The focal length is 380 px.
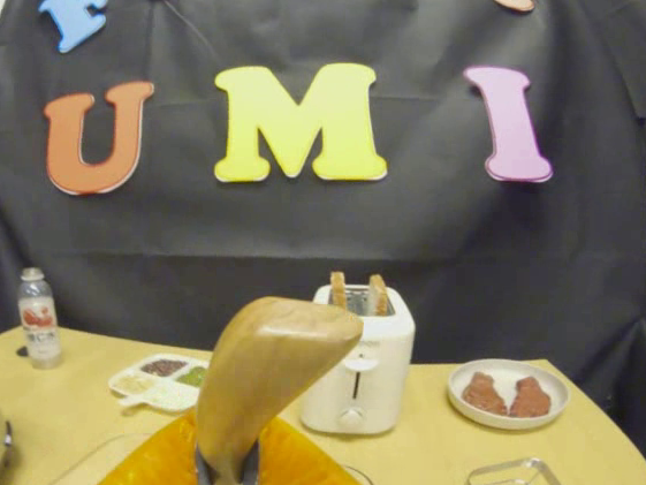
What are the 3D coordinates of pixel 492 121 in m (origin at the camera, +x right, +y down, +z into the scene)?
(0.391, -0.296, 0.721)

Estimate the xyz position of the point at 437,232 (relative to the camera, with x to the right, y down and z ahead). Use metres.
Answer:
(0.238, -0.026, 0.741)

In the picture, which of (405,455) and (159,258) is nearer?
(405,455)

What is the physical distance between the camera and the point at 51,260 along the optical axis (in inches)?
29.03

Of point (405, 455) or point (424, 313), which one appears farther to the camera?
point (424, 313)

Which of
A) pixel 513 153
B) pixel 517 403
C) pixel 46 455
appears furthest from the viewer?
pixel 513 153

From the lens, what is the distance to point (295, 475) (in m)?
0.09

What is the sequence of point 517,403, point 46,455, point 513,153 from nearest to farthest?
point 46,455, point 517,403, point 513,153

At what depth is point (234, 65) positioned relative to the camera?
0.75 meters

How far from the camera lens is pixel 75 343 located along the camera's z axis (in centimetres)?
63.3

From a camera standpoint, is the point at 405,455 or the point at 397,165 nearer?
the point at 405,455

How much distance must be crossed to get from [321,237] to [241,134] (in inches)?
11.93

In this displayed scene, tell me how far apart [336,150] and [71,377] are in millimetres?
715

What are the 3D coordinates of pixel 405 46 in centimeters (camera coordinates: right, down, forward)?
(22.6, -50.5, 73.8)

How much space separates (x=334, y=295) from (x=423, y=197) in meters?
0.36

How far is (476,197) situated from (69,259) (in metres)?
0.94

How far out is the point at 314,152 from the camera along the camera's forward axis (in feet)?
2.48

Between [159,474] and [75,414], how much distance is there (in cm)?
47.2

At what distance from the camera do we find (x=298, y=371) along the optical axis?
8.8cm

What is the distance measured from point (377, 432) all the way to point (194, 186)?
0.63 meters

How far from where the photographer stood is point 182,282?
743 mm

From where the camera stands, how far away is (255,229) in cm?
75.0

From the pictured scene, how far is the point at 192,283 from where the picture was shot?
29.26 inches
